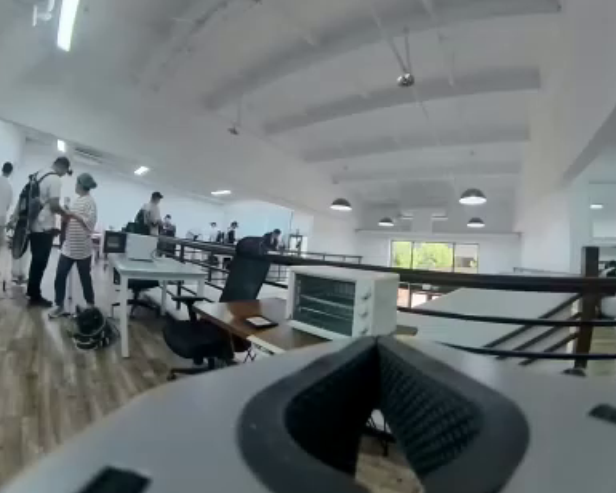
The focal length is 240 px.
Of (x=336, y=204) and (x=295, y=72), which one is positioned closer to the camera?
(x=295, y=72)

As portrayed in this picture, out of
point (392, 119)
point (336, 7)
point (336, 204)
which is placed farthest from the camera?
point (336, 204)

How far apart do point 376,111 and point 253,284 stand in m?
3.673

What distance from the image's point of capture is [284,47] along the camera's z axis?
2681 millimetres

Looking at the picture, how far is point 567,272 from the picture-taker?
2157 mm

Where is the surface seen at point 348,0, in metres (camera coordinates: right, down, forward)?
(0.253, -2.580, 1.788)

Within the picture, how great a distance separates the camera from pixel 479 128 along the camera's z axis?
3.538 meters

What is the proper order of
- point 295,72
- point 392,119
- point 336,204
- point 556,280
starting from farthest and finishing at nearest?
point 336,204
point 392,119
point 295,72
point 556,280

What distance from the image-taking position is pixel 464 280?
1106 mm

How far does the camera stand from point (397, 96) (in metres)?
3.306

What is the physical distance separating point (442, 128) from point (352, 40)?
8.819ft

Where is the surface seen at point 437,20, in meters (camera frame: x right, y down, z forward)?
(1.209, -2.378, 1.618)

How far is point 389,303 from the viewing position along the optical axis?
92.4 centimetres

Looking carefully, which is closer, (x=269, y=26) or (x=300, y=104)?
(x=269, y=26)

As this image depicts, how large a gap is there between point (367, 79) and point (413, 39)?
1.060m

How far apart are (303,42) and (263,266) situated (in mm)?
2871

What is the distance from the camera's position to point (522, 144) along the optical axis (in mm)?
3314

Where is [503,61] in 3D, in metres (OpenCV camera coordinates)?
(2.395, -2.409, 1.890)

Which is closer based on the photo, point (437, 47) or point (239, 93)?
point (437, 47)

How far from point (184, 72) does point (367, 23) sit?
116.86 inches

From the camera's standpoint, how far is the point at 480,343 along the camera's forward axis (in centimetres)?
210.7

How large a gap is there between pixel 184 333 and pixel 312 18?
331.4 centimetres

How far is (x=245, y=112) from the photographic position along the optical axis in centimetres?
468.9
